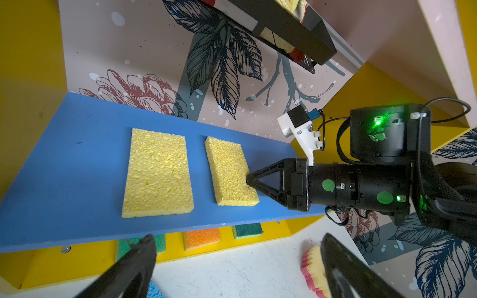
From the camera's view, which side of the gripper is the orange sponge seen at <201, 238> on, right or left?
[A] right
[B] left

B

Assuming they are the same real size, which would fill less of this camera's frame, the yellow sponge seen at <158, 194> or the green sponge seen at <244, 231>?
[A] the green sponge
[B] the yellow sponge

A

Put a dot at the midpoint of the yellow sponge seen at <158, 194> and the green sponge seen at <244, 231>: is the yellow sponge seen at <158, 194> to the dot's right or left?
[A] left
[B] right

A

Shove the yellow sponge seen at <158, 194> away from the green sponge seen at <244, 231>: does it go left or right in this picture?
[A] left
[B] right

A

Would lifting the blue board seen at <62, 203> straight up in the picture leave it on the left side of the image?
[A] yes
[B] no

A

